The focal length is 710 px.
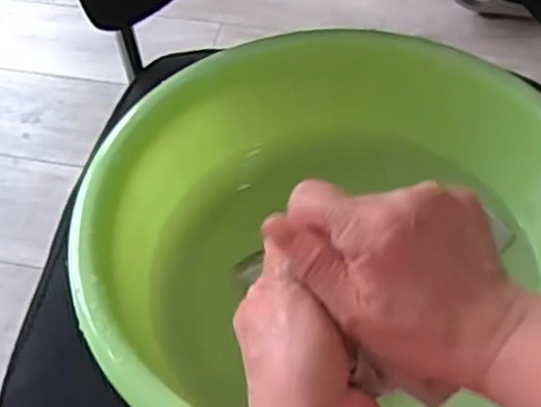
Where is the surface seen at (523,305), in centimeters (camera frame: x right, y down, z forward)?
(10.8, 4.3, 29.9)

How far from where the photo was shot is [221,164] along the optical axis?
0.54 metres

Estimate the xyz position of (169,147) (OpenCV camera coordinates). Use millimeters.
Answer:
(-73, -41, 520)

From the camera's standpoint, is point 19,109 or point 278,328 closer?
point 278,328

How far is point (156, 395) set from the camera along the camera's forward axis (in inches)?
14.91

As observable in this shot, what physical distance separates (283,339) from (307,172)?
0.883 ft

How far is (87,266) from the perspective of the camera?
42.9 centimetres

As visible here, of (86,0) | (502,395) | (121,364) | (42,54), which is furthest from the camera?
(42,54)

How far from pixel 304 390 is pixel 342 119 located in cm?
30.2

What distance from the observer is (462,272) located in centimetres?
29.5

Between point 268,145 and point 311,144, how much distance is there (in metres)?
0.03

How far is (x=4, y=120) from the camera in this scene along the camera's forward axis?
1263 millimetres

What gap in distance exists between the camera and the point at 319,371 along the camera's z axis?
11.53 inches

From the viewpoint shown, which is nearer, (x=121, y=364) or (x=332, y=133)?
(x=121, y=364)

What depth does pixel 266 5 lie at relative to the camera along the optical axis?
1.46 metres

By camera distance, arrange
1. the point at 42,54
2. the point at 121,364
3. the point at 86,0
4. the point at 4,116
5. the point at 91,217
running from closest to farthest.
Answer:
1. the point at 121,364
2. the point at 91,217
3. the point at 86,0
4. the point at 4,116
5. the point at 42,54

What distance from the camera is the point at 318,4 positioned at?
1423 mm

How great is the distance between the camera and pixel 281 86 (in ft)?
1.77

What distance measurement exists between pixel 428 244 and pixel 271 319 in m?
0.08

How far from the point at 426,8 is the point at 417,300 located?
1206 millimetres

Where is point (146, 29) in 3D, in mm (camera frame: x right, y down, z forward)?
(-239, -336, 1379)

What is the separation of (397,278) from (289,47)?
28.7 centimetres
